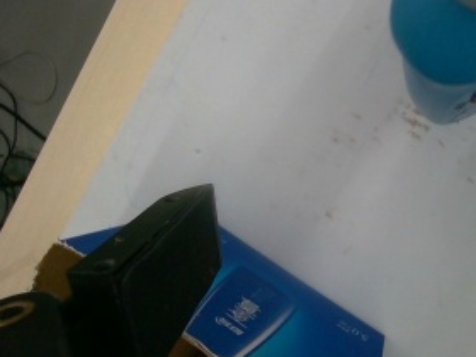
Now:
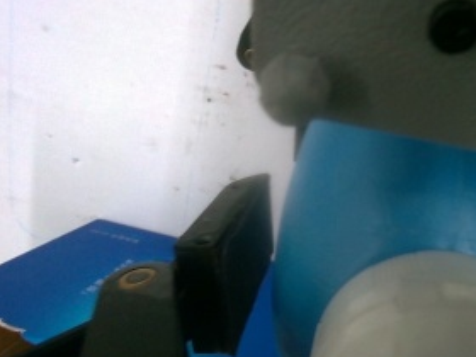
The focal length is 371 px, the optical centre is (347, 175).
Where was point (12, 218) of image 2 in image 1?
[122, 182]
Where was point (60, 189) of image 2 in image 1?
[173, 171]
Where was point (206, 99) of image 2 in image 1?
[333, 138]
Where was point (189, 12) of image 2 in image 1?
[348, 62]
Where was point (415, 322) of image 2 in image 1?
out of view
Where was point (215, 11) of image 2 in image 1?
[370, 68]
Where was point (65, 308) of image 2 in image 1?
hidden
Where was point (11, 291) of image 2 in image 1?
hidden
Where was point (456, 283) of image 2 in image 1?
out of view
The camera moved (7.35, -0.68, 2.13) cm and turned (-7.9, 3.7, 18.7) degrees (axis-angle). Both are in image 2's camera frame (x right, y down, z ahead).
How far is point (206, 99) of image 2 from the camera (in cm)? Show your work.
In image 1: (333, 138)
Lens distortion: small
With the camera's turn undone = (333, 138) rotated by (7.9, -3.7, -18.7) degrees = (289, 96)
Parallax in x = 289 - 206 = 83 px
Pixels from centre = 289 - 347 = -58 px
Depth = (focal length · move right - pixels from centre · move ahead) / parallax = (371 · 7.35 - (-58) · 2.13) / 83 = (2726.85 - (-123.54)) / 83 = 2850.39 / 83 = 34.3 cm
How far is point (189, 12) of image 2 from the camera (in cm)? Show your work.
In image 1: (348, 62)
Lens distortion: small
With the camera's turn undone = (348, 62) rotated by (7.9, -3.7, -18.7) degrees = (277, 14)
Parallax in x = 277 - 189 = 88 px
Pixels from centre = 277 - 347 = -70 px
Depth = (focal length · move right - pixels from centre · move ahead) / parallax = (371 · 7.35 - (-70) · 2.13) / 88 = (2726.85 - (-149.1)) / 88 = 2875.95 / 88 = 32.7 cm
